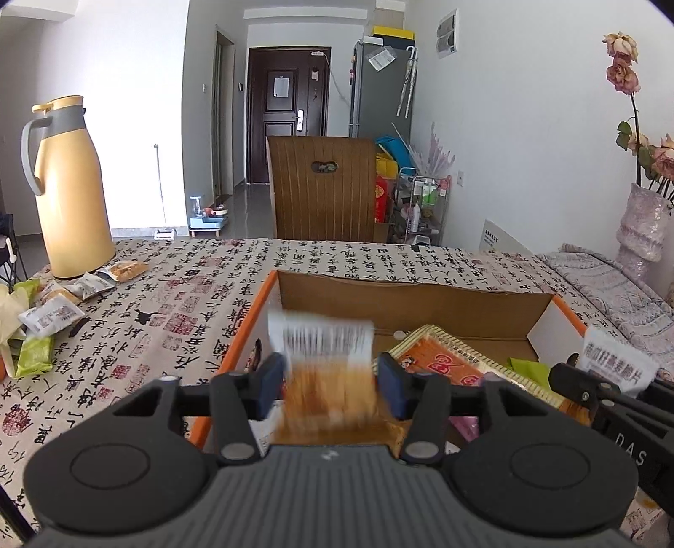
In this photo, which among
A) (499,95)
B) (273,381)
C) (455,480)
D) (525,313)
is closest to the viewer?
(455,480)

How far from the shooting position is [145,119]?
1999 mm

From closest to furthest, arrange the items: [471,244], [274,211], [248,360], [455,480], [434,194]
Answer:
[455,480] < [248,360] < [274,211] < [471,244] < [434,194]

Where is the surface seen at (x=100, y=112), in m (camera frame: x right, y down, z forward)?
(-2.005, -1.472, 1.886)

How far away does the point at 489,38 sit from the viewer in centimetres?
110.0

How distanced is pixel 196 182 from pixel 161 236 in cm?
61.3

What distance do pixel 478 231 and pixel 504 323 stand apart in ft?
4.404

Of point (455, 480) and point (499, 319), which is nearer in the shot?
point (455, 480)

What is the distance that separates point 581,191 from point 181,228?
2.729 m

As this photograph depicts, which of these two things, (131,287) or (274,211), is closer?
(131,287)

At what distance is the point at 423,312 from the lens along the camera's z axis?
1.055ft

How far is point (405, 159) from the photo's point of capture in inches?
91.26

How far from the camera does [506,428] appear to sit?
6.1 centimetres

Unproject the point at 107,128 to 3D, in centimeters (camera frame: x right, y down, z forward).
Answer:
(-193.6, -132.6, 196.9)

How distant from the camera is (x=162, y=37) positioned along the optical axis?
5.469ft

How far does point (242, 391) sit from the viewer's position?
96mm

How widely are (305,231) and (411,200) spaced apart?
1.048 meters

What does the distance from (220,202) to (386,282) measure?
343.9 cm

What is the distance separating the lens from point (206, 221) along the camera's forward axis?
8.290ft

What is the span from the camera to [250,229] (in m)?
2.698

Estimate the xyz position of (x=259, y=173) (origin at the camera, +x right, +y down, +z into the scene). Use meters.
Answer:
(-1.022, -1.538, 4.218)

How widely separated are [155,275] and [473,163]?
5.361 ft

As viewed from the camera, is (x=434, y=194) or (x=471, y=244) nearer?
(x=471, y=244)
